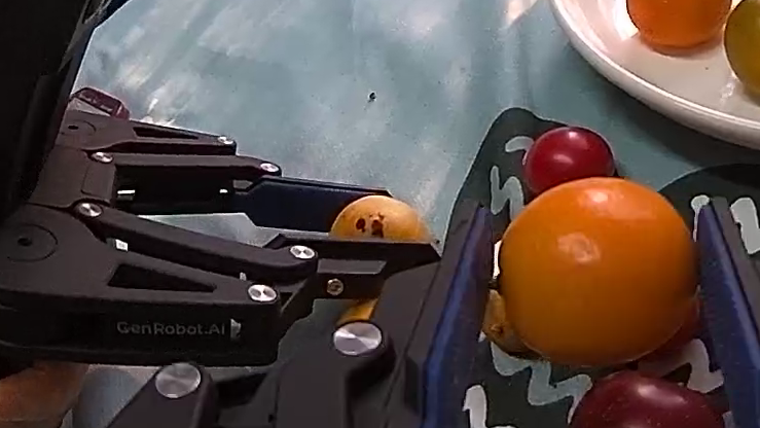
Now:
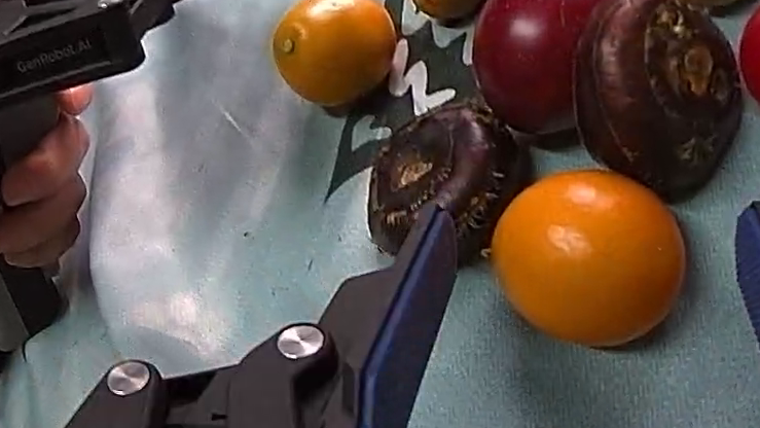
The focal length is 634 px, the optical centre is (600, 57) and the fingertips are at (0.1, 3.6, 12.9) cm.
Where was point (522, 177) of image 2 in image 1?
out of view
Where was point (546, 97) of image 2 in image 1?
out of view
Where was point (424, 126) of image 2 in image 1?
out of view
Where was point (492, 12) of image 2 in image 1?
[596, 402]
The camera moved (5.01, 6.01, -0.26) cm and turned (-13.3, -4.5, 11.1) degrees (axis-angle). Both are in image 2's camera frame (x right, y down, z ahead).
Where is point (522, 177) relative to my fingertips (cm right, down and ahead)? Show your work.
Same point in image 1: out of view, so can't triangulate
Depth ≈ 14.6 cm
Right of the camera = (x - centre x) × depth / focal length = (522 - 600) × 14.6 / 634 = -1.8 cm
Down from the camera = (y - centre y) × depth / focal length = (177 - 57) × 14.6 / 634 = 2.8 cm
Offset = (right, down, depth) - fingertips = (-1.8, 2.8, 14.6) - (0.1, 3.6, 12.9) = (-1.9, -0.8, 1.7) cm
Would closing now pinch that exact spot? no
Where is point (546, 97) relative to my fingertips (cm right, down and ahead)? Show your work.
Same point in image 1: out of view, so can't triangulate
Depth ≈ 14.0 cm
Right of the camera = (x - centre x) × depth / focal length = (546 - 600) × 14.0 / 634 = -1.2 cm
Down from the camera = (y - centre y) × depth / focal length = (97 - 57) × 14.0 / 634 = 0.9 cm
Offset = (right, down, depth) - fingertips = (-1.2, 0.9, 14.0) - (0.1, 3.6, 12.9) = (-1.3, -2.7, 1.1) cm
Would closing now pinch that exact spot? no
